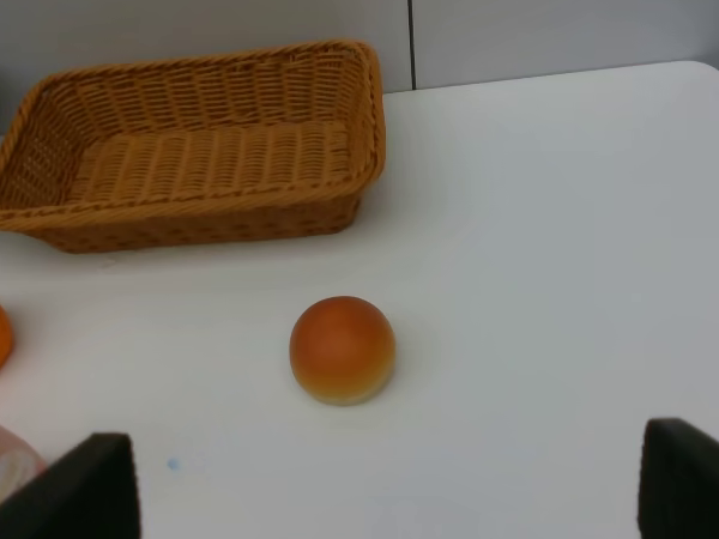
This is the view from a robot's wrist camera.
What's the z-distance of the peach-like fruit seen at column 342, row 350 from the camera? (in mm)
Approximately 416 mm

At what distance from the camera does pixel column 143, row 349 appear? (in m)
Approximately 0.488 m

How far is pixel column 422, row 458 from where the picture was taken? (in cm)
Approximately 40.7 cm

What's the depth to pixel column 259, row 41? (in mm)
Approximately 620 mm

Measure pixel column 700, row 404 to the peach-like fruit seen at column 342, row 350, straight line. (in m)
Approximately 0.204 m

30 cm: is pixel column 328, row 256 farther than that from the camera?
Yep

